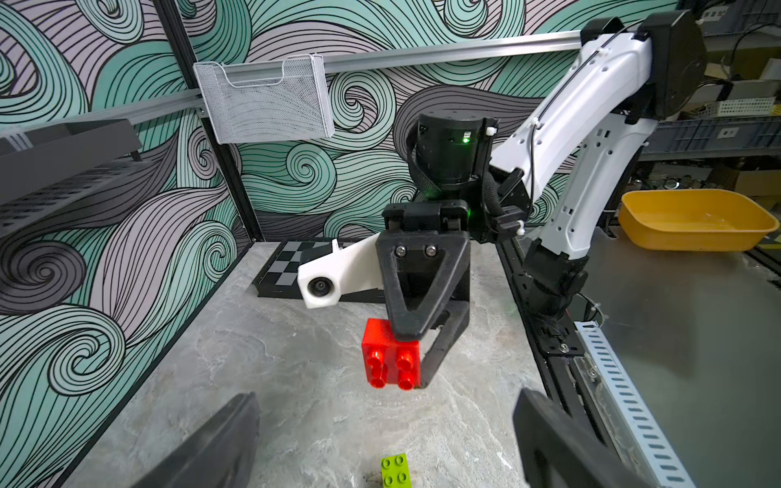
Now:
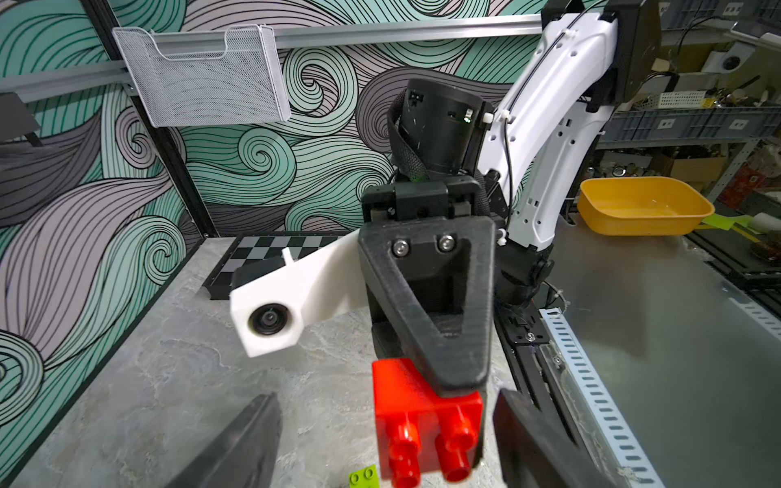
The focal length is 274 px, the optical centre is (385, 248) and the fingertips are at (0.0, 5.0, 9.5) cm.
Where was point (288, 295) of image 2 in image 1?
[332, 272]
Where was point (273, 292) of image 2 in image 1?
[323, 269]
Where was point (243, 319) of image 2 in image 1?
[304, 285]
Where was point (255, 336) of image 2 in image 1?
[312, 296]
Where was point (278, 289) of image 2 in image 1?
[326, 268]
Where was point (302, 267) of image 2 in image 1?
[341, 255]
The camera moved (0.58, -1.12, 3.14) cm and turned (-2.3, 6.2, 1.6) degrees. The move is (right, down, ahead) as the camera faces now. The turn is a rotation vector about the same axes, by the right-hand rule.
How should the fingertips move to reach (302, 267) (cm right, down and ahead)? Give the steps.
Same point in image 1: (341, 255)
Lens distortion: small
Without the rotation = (341, 255) rotated by (2.3, -6.2, -1.6) degrees = (310, 246)
Parallax in y = 246 − 267 = -21 px
Pixels from centre = 246 − 248 = -2 px
Depth = (focal length × move down − pixels from centre × move ahead) ÷ parallax = (274 × (-1.12) − (-2) × 3.14) ÷ (-21) = (-306.88 − (-6.28)) ÷ (-21) = -300.6 ÷ (-21) = 14.3 cm
Right of the camera = (x − centre x) × depth ÷ focal length = (302 − 385) × 14.3 ÷ 274 = -4.3 cm
Down from the camera = (y − centre y) × depth ÷ focal length = (267 − 248) × 14.3 ÷ 274 = 1.0 cm
Offset = (right, down, depth) − fingertips = (-4.3, 1.0, 14.3) − (0.0, 5.0, 9.5) = (-4.3, -4.0, 4.8) cm
Between the fingers? no
